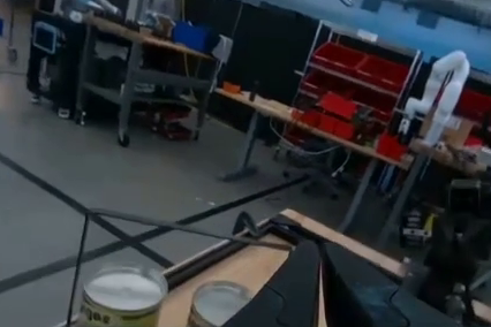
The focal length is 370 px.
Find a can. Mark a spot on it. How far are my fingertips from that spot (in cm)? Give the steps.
Where the fingertips would meet: at (325, 262), depth ~ 11.0 cm
Can: at (125, 291), depth ~ 30.9 cm
Forward = object depth - fingertip depth = 30.9 - 11.0 = 19.9 cm
Right of the fingertips ~ -14.8 cm
Down from the fingertips ~ 6.0 cm
Distance = sqrt(forward**2 + right**2 + down**2) = sqrt(19.9**2 + (-14.8)**2 + 6.0**2) = 25.5 cm
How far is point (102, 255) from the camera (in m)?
1.965
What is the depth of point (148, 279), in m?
0.334
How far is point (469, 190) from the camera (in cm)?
56.0
